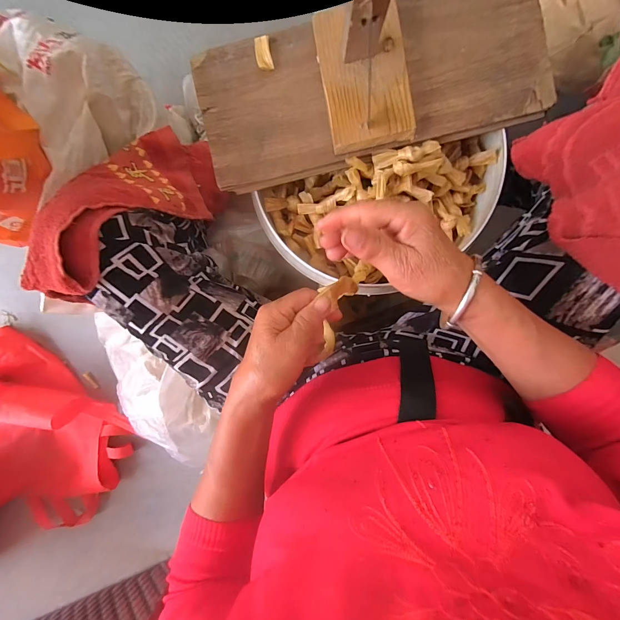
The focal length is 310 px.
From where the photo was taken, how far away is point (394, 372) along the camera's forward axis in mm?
315

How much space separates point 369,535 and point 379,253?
189mm

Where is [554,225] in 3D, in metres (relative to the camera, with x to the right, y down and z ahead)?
(0.232, -0.080, 0.294)

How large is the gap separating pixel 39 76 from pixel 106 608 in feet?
3.23

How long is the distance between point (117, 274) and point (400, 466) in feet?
1.09

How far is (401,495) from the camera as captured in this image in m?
0.21

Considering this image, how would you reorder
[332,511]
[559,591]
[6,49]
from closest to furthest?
[559,591] < [332,511] < [6,49]

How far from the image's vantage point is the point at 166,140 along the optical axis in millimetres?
450

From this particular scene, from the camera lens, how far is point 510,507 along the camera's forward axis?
187 millimetres

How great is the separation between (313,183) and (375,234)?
0.710ft

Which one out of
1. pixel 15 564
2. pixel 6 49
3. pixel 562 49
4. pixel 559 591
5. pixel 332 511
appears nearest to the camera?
pixel 559 591

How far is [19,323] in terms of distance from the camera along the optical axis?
734mm

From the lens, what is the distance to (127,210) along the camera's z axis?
1.122ft

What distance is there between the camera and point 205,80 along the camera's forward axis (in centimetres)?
36.3

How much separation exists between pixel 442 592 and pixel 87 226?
15.95 inches

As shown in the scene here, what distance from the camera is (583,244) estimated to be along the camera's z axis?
27.7 cm

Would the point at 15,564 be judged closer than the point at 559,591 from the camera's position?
No

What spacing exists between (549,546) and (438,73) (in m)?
0.43

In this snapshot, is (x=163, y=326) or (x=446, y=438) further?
(x=163, y=326)

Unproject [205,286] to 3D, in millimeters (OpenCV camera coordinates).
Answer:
(-132, -30, 394)

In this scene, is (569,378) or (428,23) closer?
(569,378)

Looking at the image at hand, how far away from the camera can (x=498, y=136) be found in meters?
0.37

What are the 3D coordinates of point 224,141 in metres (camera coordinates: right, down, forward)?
(-0.101, -0.198, 0.366)
